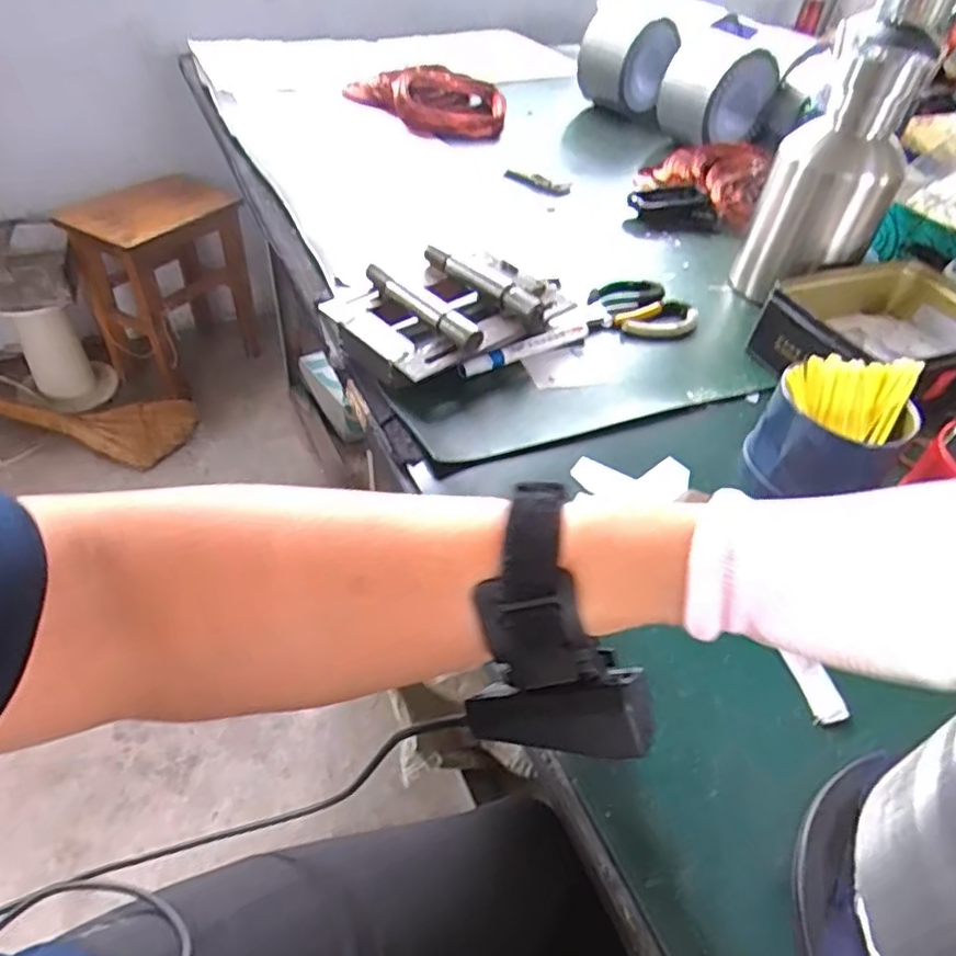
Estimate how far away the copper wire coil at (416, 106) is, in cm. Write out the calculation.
Edge pixels: (348, 84), (499, 136)
Real size ≈ 26.5 cm
Apparent size = √((499 - 348)² + (136 - 84)²) = 160 px
Focal length ≈ 680 px
Depth = focal length · real size / apparent size = 680 · 26.5 / 160 = 112.6 cm
